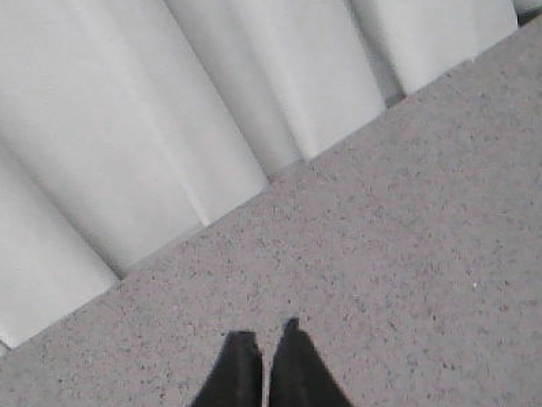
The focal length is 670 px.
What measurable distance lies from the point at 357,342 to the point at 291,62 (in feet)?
0.73

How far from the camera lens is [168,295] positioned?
0.56 metres

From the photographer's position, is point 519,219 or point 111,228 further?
point 111,228

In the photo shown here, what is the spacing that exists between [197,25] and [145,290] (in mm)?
224

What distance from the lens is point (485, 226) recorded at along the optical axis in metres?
0.51

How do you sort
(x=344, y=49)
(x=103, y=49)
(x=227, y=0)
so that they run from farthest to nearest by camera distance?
(x=344, y=49)
(x=227, y=0)
(x=103, y=49)

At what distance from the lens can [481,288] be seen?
18.63 inches

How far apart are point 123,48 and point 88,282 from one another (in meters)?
0.21

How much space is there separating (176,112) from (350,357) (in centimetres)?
21.9

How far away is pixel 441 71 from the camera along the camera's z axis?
2.069 feet

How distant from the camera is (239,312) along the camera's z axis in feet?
1.72

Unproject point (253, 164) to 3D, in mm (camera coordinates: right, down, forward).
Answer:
(-16, -34, 589)

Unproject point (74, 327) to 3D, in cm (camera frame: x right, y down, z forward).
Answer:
(-16.5, 10.3, 56.7)

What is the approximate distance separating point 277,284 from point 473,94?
0.25 m

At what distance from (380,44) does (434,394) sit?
0.31 metres

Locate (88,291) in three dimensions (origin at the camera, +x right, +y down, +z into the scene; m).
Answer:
(-0.156, 0.075, 0.577)

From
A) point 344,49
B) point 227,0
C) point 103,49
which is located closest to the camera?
point 103,49

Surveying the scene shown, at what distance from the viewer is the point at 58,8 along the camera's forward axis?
1.494ft

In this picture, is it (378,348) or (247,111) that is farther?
(247,111)

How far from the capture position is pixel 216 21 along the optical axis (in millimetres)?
512

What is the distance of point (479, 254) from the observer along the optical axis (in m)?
0.49

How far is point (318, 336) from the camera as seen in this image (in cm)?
48.9

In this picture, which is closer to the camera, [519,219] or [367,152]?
[519,219]
